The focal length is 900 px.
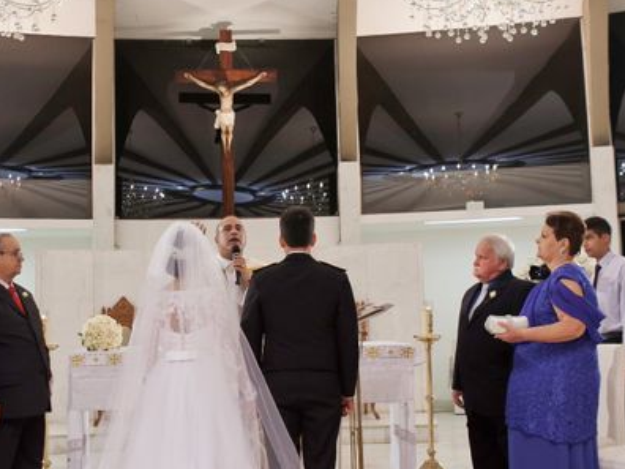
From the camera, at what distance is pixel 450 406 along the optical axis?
11.9 m

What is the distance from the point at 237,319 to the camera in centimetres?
386

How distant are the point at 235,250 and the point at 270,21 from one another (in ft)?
22.9

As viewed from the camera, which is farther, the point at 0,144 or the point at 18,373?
the point at 0,144

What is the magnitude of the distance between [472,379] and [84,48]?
25.6ft

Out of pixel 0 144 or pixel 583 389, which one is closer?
pixel 583 389

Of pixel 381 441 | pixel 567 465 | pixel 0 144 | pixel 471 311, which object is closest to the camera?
pixel 567 465

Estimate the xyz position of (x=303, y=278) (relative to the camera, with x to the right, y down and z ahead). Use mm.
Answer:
(-40, 200, 4085)

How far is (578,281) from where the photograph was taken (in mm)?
4238

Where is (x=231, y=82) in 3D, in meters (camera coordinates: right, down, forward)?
(-0.95, -1.76, 10.45)

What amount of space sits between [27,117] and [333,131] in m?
3.79

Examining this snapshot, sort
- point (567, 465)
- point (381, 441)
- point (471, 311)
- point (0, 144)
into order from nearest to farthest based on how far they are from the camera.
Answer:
1. point (567, 465)
2. point (471, 311)
3. point (381, 441)
4. point (0, 144)

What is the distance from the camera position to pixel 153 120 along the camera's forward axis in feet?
36.9

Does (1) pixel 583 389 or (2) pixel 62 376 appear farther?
(2) pixel 62 376

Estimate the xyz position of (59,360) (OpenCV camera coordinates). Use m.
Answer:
(-2.89, 1.44, 10.14)

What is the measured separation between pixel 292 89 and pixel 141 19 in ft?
6.90

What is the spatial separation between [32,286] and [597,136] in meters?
7.18

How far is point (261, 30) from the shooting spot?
11.6 metres

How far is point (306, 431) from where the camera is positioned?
411cm

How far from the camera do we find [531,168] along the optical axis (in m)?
10.9

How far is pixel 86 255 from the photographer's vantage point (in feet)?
33.2

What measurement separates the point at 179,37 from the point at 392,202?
3.50 meters

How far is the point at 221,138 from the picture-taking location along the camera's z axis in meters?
10.7
